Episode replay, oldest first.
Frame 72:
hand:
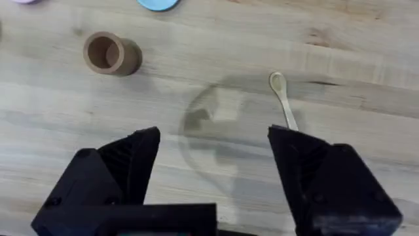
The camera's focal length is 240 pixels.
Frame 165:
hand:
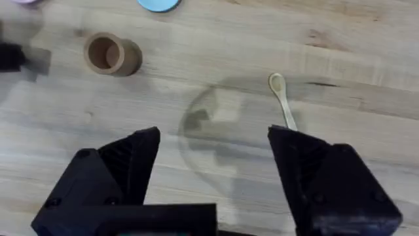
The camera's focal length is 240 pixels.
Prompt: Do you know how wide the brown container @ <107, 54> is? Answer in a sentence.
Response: Edge to edge, the brown container @ <107, 54> spans 5.4 centimetres.

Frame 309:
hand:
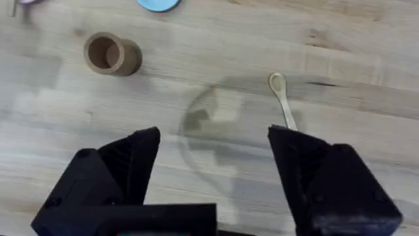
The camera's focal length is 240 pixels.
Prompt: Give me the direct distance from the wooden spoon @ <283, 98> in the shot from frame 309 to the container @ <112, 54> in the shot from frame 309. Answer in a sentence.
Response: The vector from the wooden spoon @ <283, 98> in the shot from frame 309 to the container @ <112, 54> in the shot from frame 309 has a length of 29.1 centimetres.

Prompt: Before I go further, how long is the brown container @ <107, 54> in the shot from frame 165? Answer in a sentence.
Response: The actual length of the brown container @ <107, 54> in the shot from frame 165 is close to 8.4 centimetres.

